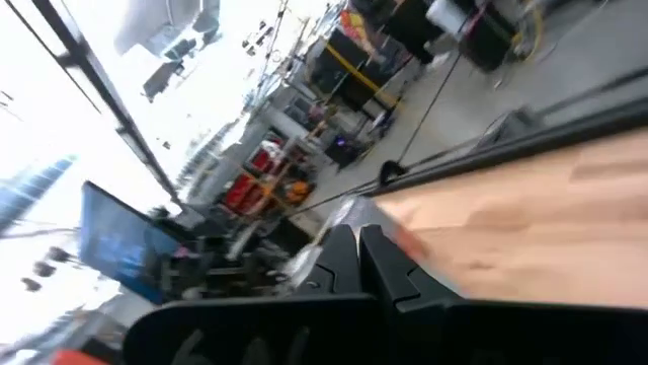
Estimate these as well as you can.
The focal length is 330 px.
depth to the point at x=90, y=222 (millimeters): 1237
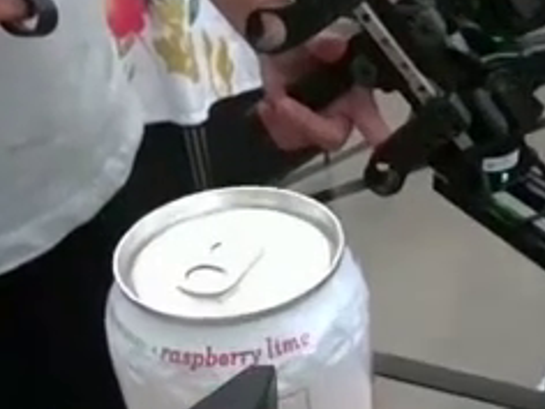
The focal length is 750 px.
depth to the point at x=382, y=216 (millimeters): 2264
